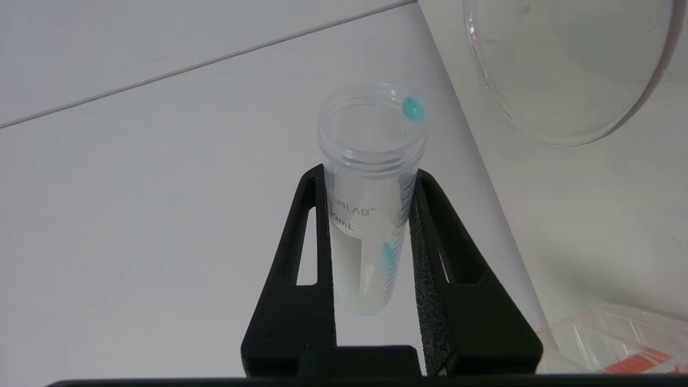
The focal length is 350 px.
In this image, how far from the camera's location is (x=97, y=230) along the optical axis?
385 millimetres

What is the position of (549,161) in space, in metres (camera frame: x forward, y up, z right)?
(0.305, 0.026, 0.185)

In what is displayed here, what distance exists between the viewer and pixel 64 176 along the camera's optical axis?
388 mm

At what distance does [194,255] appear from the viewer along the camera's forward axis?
1.232 ft

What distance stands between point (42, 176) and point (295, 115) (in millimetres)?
295

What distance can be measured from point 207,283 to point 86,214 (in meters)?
0.161

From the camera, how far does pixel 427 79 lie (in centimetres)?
39.9

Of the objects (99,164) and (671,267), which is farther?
(99,164)

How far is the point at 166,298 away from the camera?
375 millimetres

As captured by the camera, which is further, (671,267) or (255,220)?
(255,220)

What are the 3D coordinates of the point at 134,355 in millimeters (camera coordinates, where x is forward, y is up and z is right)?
(373, -179, -224)

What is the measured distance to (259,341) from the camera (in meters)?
0.068

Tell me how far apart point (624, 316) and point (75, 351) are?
0.518 metres

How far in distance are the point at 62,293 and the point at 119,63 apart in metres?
0.265

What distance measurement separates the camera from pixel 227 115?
1.268 feet

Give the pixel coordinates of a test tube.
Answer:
(370, 205)

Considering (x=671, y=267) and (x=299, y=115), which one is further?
(x=299, y=115)

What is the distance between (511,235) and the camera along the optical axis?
0.385 m
